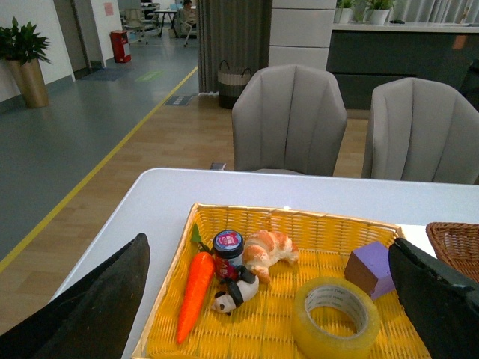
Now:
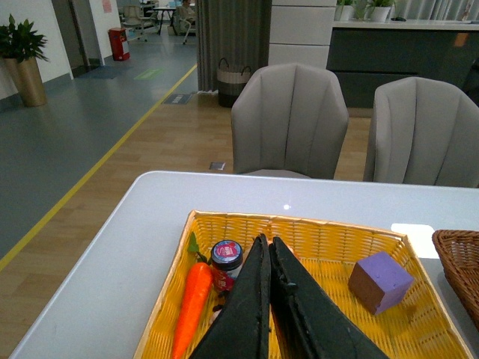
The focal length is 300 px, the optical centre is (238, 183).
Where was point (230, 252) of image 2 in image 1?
[232, 241]
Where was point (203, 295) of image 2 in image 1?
[206, 282]
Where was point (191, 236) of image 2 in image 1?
[194, 227]
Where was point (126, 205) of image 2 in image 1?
[130, 200]
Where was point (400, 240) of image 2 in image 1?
[394, 231]
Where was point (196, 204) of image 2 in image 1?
[198, 199]
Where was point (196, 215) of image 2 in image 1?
[198, 207]
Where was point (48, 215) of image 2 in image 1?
[51, 214]
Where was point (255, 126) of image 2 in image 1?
[255, 125]
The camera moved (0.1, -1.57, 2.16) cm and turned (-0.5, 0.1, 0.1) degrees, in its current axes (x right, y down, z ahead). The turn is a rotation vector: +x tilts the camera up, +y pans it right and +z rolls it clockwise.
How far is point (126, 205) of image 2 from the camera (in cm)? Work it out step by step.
In image 1: (130, 200)
Lens distortion: small
Without the rotation = (130, 200) rotated by (0.5, -0.1, -0.1) degrees = (129, 198)
Disparity in y = 198 - 205 = -7 px, too small to triangulate
Depth ≈ 69.2 cm
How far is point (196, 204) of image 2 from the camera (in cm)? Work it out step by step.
In image 1: (198, 199)
Lens distortion: small
Without the rotation = (198, 199) rotated by (0.5, -0.1, -0.1) degrees = (198, 196)
Disparity in y = 196 - 204 = -8 px, too small to triangulate
Depth ≈ 70.0 cm
